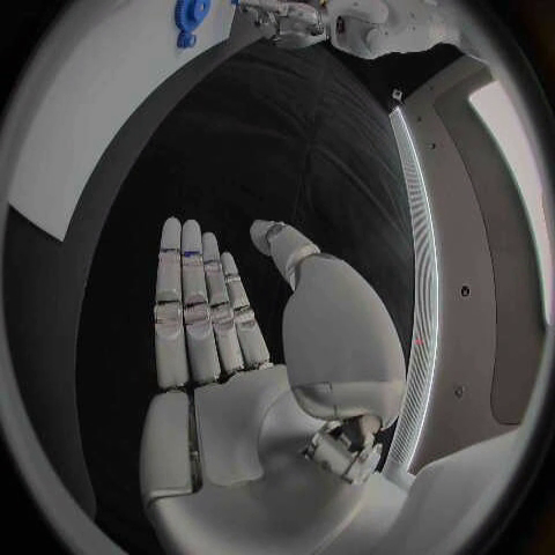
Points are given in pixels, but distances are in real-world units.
From the point at (401, 235) to the point at (364, 245) it is 0.63 meters.
Of the point at (364, 245) and the point at (281, 197), the more remote from the camera is the point at (364, 245).
Going straight from the point at (364, 195) to the point at (281, 197) covers 0.70 meters.
The scene depth at the point at (397, 222) is 1.11 meters.
The scene depth at the point at (364, 195) is 0.97 meters.
Checking the point at (376, 160) against the point at (301, 155), the one with less depth is the point at (301, 155).
